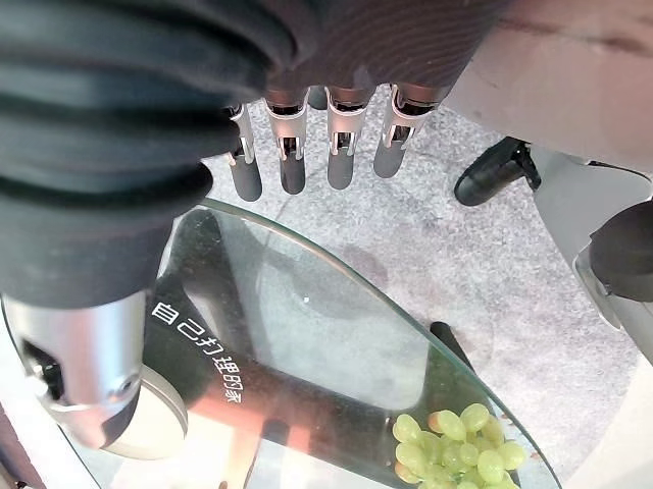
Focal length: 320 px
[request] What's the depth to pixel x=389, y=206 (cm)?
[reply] About 63.7 centimeters from the camera.
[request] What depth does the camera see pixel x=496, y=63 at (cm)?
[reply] I'd estimate 8.6 centimeters.
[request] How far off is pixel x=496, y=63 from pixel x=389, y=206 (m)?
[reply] About 0.565 meters.
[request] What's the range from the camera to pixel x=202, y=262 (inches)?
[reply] The depth is 11.1 inches.
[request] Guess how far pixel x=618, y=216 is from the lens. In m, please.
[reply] The depth is 0.254 meters.
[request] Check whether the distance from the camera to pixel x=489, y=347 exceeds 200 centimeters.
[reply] no
